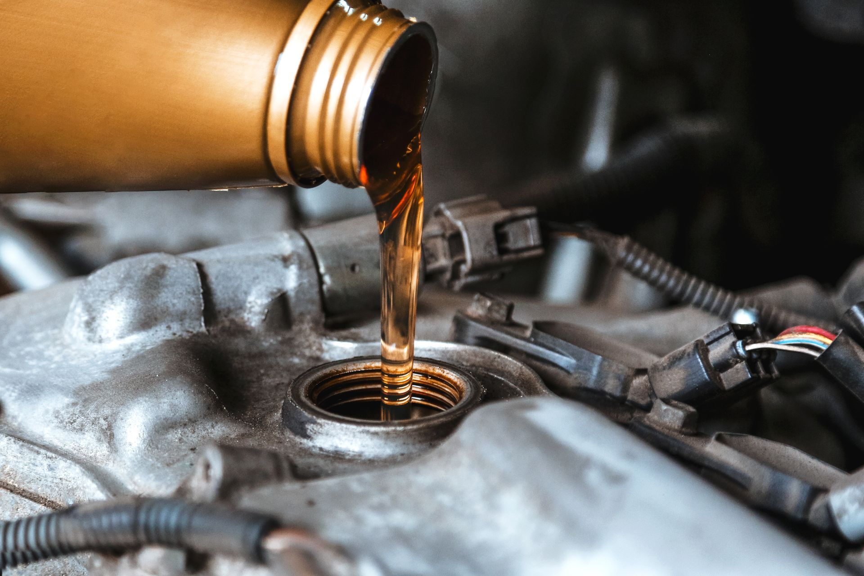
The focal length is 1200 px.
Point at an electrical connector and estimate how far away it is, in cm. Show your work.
Position in the image: (712, 368)
Edges: (651, 384), (769, 354)
Apparent span = √((769 − 651)² + (384 − 354)²) = 122 px
Physical span ≈ 2.8 cm
Distance from the camera = focal length × physical span / apparent span = 1200 × 2.8 / 122 = 27.5 cm
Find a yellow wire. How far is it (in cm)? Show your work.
Position in the image: (803, 335)
Edges: (771, 340), (830, 339)
Apparent span = √((830 − 771)² + (340 − 339)²) = 59 px
Physical span ≈ 1.3 cm
Distance from the camera = focal length × physical span / apparent span = 1200 × 1.3 / 59 = 26.4 cm
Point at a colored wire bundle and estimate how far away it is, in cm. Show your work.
Position in the image: (798, 341)
Edges: (745, 347), (835, 337)
Apparent span = √((835 − 745)² + (347 − 337)²) = 91 px
Physical span ≈ 2.1 cm
Distance from the camera = focal length × physical span / apparent span = 1200 × 2.1 / 91 = 27.7 cm
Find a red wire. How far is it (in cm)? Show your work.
Position in the image: (810, 330)
Edges: (781, 331), (836, 335)
Apparent span = √((836 − 781)² + (335 − 331)²) = 55 px
Physical span ≈ 1.3 cm
Distance from the camera = focal length × physical span / apparent span = 1200 × 1.3 / 55 = 28.4 cm
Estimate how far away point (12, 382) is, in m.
0.300
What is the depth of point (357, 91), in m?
0.235
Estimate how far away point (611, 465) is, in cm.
22.1
